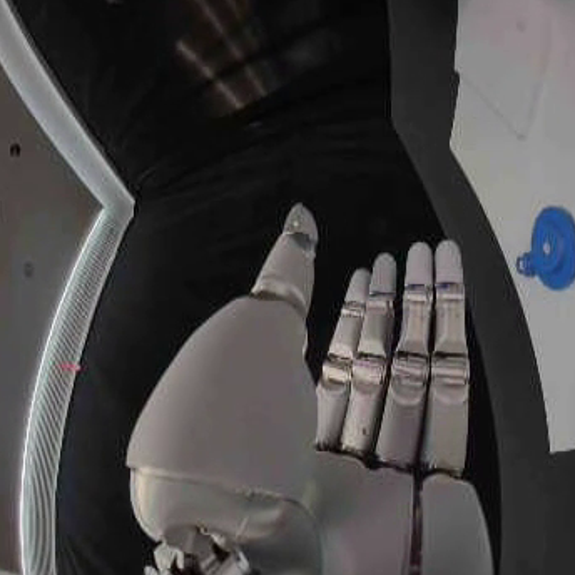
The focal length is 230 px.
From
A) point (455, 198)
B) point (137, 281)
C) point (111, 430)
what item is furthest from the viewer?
point (137, 281)

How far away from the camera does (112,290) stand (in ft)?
3.67

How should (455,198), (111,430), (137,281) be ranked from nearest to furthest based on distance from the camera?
(455,198) → (111,430) → (137,281)

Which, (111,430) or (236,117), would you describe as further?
(236,117)

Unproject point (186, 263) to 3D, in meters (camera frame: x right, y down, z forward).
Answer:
(-0.447, -0.092, 0.946)

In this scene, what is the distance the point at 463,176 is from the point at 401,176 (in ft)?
1.66

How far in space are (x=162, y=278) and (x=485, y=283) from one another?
112.6 centimetres

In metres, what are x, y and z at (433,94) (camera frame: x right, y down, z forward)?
(0.272, -0.304, 0.323)

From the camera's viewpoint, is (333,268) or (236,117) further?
(236,117)

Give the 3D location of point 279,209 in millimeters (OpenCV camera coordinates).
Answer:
(-31, -250, 889)

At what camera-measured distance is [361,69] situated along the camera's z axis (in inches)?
33.18

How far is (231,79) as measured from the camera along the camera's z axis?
3.112ft

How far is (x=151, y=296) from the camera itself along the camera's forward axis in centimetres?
94.2

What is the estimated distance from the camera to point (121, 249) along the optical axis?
1296 millimetres

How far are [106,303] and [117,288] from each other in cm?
11.4

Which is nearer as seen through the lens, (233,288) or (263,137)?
(233,288)

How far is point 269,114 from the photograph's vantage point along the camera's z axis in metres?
1.09

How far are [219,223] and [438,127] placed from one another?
0.87 metres

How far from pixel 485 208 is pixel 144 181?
1.80m

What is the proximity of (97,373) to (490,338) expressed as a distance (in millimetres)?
1417

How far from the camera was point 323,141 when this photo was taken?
3.266 feet

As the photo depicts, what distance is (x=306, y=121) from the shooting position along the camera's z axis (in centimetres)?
107.4

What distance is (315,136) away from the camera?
1.03 metres
